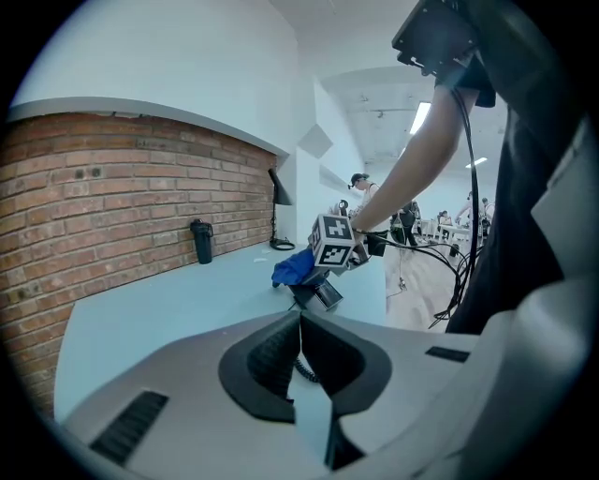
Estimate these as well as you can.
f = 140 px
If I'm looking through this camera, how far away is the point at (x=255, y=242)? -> Looks like 96.9 cm.
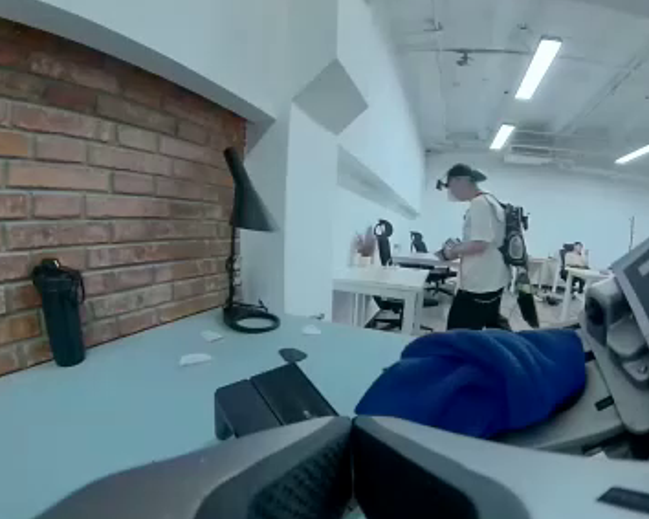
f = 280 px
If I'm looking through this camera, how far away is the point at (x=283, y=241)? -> Looks like 94.5 cm.
